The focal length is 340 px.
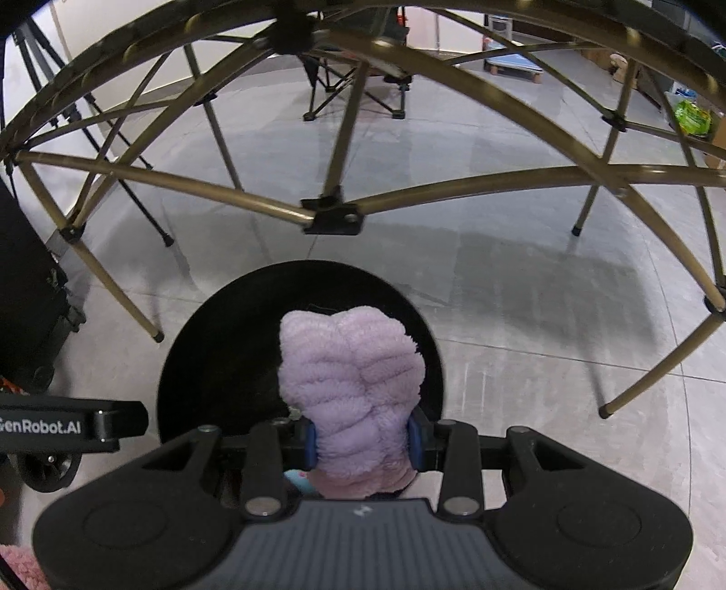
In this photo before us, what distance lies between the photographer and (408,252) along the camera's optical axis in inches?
25.20

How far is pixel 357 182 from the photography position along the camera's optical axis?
0.774 metres

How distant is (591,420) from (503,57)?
1705 mm

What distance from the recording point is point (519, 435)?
3.33 inches

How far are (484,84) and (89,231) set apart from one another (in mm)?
1259

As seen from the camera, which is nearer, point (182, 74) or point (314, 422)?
point (314, 422)

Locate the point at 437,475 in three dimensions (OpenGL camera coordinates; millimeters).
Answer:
(101, -206, -432)

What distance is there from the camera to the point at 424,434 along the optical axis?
0.105 meters

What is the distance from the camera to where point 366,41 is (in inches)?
4.85

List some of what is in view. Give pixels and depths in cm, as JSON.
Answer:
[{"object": "fluffy lilac cloth", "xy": [349, 386], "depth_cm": 11.8}, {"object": "folding chair", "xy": [358, 73], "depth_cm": 28.2}, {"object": "bin", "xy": [218, 363], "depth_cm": 30.3}]

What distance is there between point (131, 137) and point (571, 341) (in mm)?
2083

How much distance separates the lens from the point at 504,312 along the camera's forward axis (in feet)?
1.822

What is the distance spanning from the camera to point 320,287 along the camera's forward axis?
297 millimetres

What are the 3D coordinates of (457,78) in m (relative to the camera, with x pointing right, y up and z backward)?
(0.047, 0.126, -0.131)

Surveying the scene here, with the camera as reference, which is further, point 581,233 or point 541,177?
point 581,233

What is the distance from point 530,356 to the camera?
1.671 feet

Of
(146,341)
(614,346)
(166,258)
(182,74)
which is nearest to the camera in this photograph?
(614,346)

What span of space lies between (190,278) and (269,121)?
2.468 ft
